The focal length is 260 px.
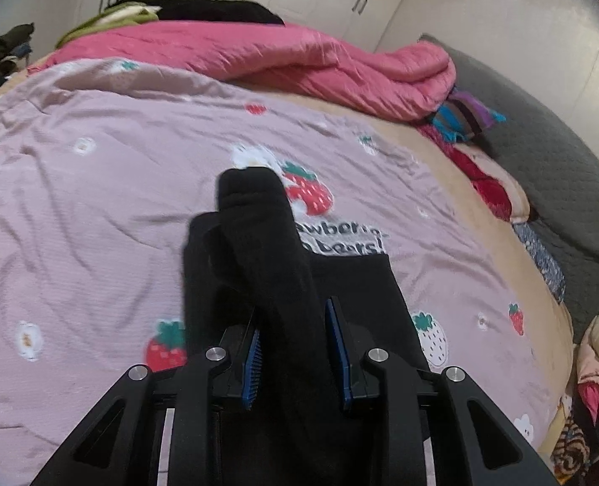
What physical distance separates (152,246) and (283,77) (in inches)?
26.20

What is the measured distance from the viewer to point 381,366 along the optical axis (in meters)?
0.070

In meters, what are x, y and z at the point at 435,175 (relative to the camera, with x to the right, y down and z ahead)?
(0.430, -0.214, 0.716)

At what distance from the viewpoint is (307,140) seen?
468 millimetres

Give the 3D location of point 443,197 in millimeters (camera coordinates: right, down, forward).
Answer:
(352, -111, 556)

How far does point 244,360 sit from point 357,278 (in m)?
0.212

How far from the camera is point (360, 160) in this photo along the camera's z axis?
49.9 cm

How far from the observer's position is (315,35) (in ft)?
2.058

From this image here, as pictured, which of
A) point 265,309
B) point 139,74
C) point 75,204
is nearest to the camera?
point 265,309

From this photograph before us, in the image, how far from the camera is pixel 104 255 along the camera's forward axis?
19.7 cm

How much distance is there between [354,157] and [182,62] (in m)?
0.437

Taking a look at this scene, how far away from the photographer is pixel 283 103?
1.845ft

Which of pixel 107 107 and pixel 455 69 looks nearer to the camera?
pixel 107 107

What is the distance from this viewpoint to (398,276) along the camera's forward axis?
1.053 ft

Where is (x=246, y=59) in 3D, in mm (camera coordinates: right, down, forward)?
(-131, -459, 518)

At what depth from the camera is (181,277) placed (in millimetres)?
224

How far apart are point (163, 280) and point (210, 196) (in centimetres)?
12.2

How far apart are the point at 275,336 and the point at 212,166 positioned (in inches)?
11.20

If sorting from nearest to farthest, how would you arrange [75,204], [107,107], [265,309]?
[265,309], [75,204], [107,107]

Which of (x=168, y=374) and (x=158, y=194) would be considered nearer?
(x=168, y=374)

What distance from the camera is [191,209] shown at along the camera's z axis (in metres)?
0.270

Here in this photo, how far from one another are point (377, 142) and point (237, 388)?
0.642 metres
